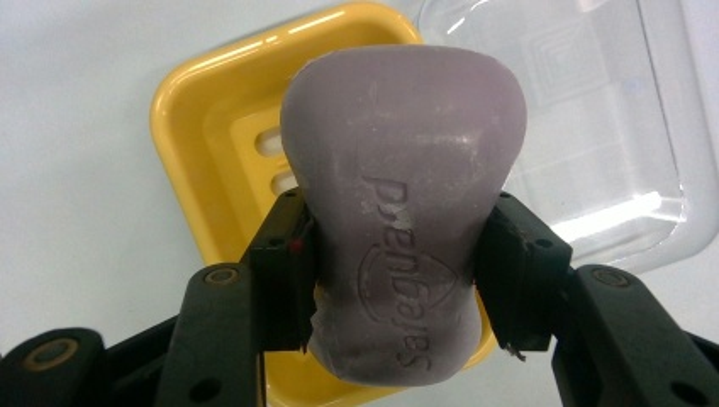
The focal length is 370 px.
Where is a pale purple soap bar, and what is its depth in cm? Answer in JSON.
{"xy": [406, 114], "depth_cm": 6.4}
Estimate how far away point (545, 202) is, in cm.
15.8
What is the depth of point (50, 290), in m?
0.161
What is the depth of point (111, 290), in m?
0.161
